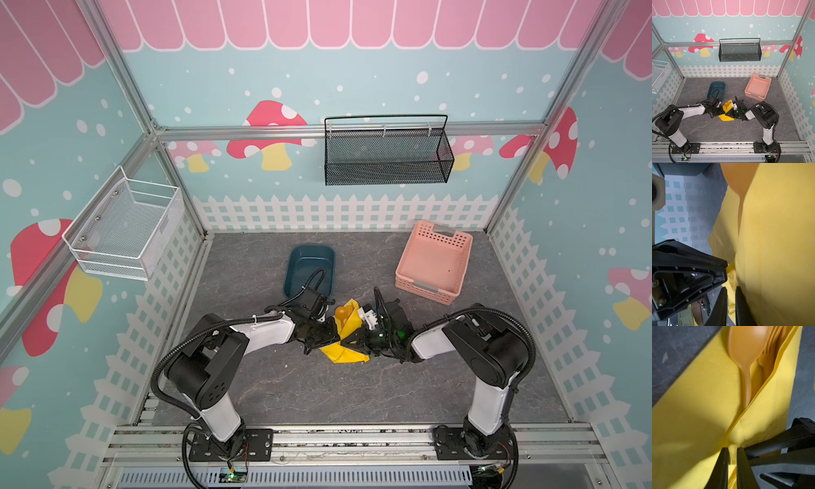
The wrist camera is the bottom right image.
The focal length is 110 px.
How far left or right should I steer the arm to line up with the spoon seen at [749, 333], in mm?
right: 13
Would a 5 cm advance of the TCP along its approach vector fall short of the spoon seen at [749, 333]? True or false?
False
